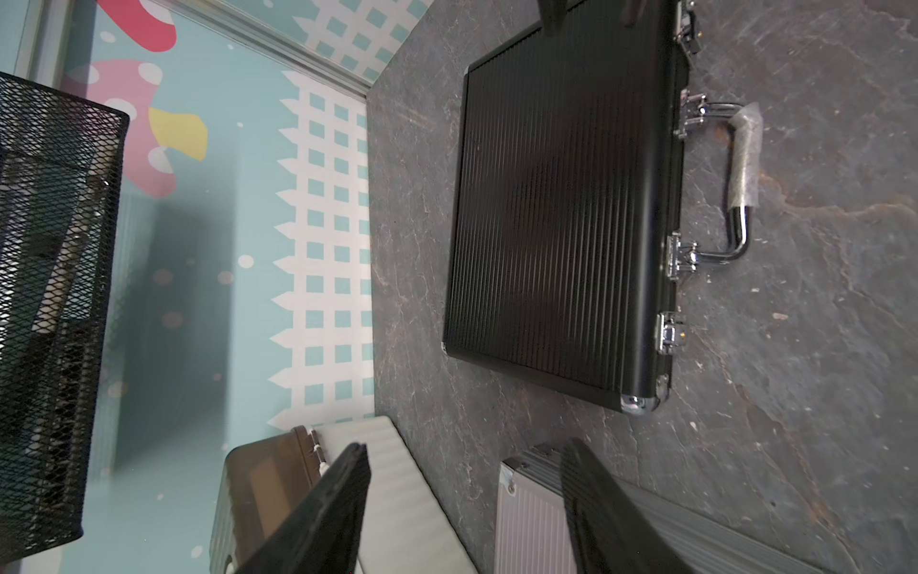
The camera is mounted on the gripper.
how much to nudge the hand left or right for the chrome latch seen at (671, 321)
(A) 5.4 inches to the left
(B) 5.4 inches to the right
Answer: B
With 7.6 inches more along my pointing direction, would I still be short of the chrome latch seen at (671, 321)?
(A) Yes
(B) No
Answer: B
